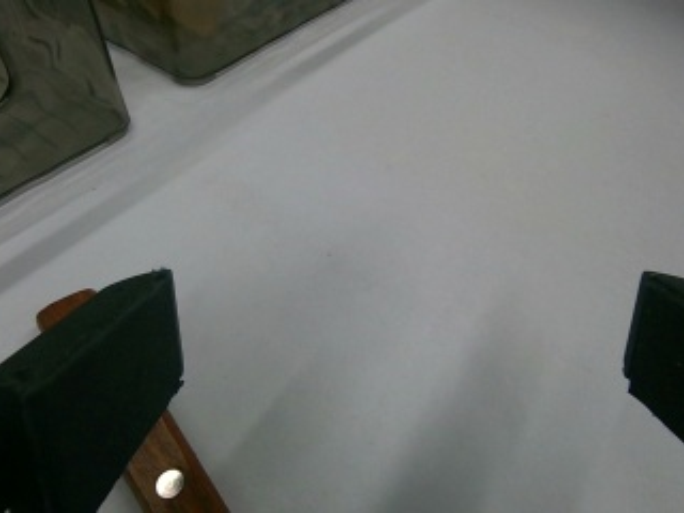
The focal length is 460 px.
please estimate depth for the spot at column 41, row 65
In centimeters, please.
14.4 centimeters
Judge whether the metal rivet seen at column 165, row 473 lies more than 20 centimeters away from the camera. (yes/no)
no
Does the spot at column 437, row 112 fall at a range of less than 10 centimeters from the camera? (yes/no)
no
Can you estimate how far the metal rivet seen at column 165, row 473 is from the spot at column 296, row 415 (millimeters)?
34 millimeters
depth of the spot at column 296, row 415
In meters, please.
0.124 meters
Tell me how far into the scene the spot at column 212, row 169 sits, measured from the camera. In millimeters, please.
178 millimeters
